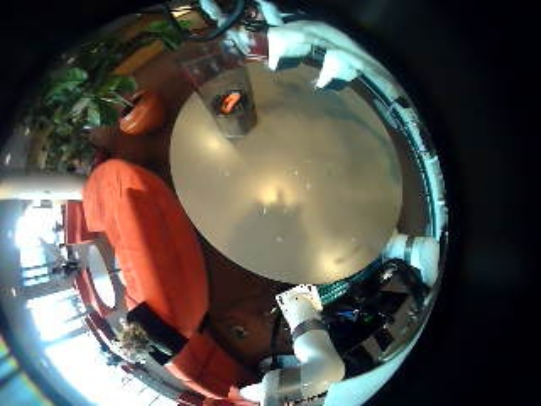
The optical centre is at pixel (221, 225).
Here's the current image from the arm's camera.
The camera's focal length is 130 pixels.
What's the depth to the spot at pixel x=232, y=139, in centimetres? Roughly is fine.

around 32 cm

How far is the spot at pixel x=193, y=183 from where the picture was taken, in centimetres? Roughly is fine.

around 37 cm

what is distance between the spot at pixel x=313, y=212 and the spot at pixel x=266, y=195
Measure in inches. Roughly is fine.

around 5 in

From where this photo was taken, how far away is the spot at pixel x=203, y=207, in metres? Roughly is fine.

around 0.36 m

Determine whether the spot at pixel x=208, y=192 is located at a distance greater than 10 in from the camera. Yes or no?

yes

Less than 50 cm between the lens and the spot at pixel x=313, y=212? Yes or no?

yes

